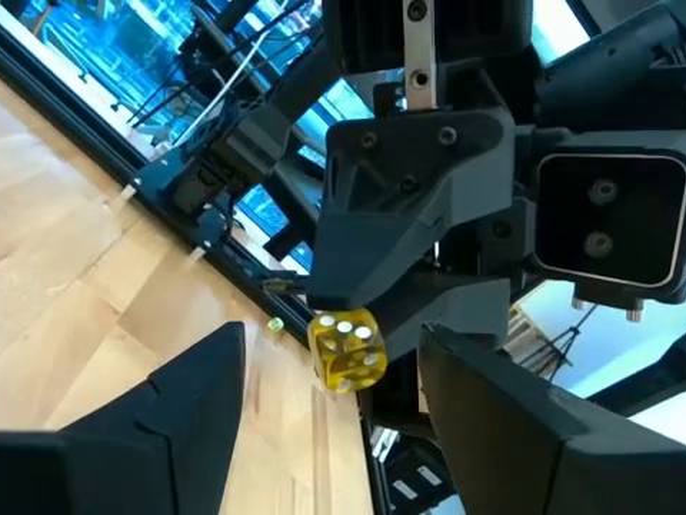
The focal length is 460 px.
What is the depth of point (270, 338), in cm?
56.2
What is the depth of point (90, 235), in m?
0.428
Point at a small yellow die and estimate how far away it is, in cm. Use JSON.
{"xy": [345, 351], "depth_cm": 10.3}
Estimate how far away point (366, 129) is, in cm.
14.6
